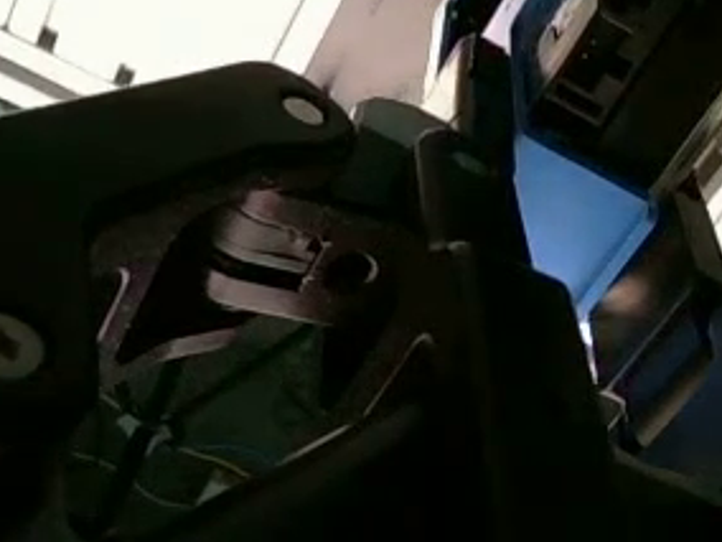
Need the camera-distance difference: the point at (494, 75) minus the point at (585, 398). Give it in mm. -> 58 millimeters
From the camera's point of view, is the point at (634, 209) or the point at (72, 156) farther away? -> The point at (634, 209)
what is distance of the point at (59, 360) to the camera
Give it in mm. -> 73 millimeters
the camera and the point at (558, 54) more than 200 millimeters apart? -> No
what depth is the point at (41, 202) at
Give it in mm. -> 84 millimeters
